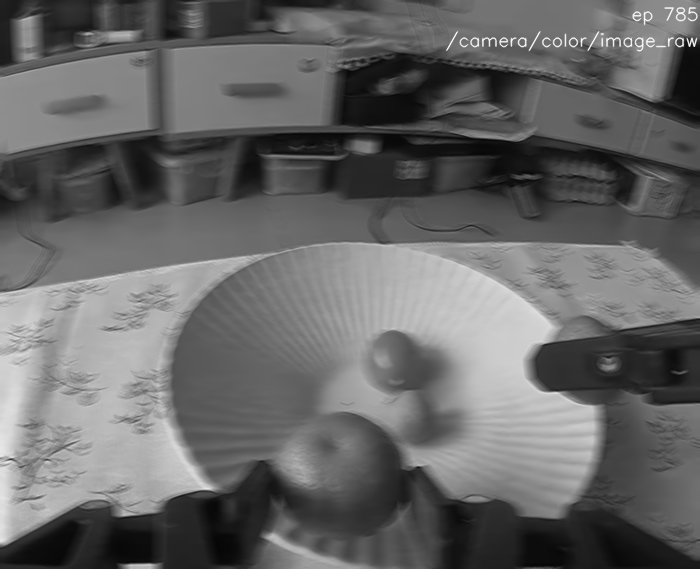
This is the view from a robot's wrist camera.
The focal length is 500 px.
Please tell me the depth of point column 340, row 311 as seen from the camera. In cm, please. Point column 340, row 311 has a depth from the camera of 28.6 cm.
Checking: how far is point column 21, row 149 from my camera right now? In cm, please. The image puts point column 21, row 149 at a depth of 88.5 cm.
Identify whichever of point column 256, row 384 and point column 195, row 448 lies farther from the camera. Of point column 256, row 384 and point column 195, row 448, the camera is farther from point column 256, row 384.
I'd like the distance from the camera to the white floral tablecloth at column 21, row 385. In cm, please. Relative to the camera, the white floral tablecloth at column 21, row 385 sits at a depth of 23.6 cm.
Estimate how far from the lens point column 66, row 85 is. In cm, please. Relative to the camera, point column 66, row 85 sits at a depth of 85.1 cm.
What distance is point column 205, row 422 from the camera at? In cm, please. The distance from the camera to point column 205, row 422 comes out to 19.2 cm.
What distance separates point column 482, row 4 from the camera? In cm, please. Looking through the camera, point column 482, row 4 is about 128.1 cm away.
